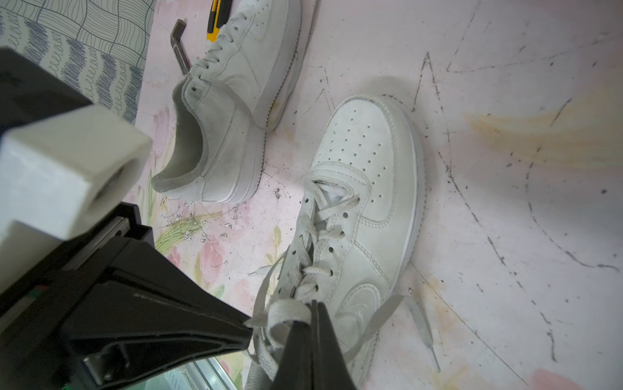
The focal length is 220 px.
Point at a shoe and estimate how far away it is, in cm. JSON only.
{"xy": [228, 91], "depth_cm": 22.5}
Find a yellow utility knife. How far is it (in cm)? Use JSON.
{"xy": [219, 14], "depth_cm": 35.4}
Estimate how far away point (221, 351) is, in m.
0.13
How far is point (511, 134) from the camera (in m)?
0.16
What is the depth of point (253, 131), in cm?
27.9
